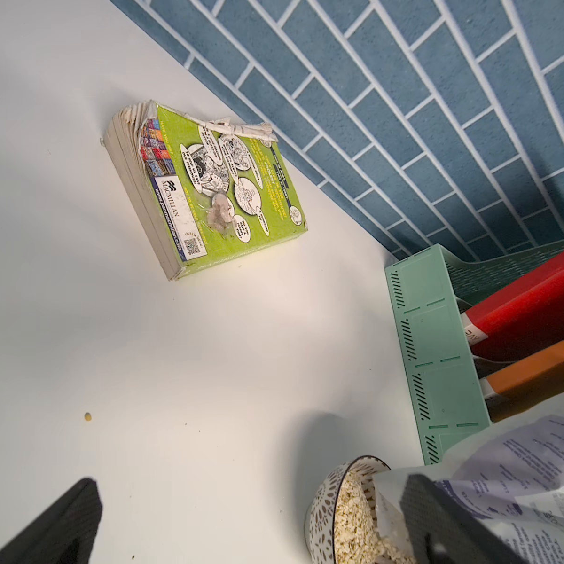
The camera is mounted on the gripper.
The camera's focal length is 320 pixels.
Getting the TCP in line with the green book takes 0.042 meters left and 0.058 meters up.
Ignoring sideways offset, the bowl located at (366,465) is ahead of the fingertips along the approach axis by 0.123 meters.
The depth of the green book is 0.272 meters.
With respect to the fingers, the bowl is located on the right.
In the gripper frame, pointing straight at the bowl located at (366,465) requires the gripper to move down.
